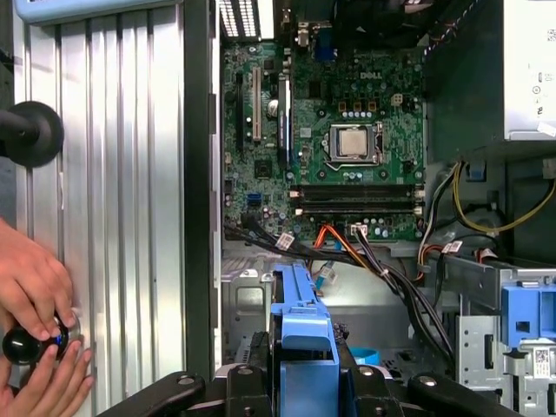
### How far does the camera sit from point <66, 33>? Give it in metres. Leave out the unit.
0.438

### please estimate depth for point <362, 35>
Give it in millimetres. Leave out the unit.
346

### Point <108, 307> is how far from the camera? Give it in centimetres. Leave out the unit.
44.0

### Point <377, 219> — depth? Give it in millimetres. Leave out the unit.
415

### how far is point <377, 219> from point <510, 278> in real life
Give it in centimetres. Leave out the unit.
16.2

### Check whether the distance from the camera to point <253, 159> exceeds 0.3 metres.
Yes.

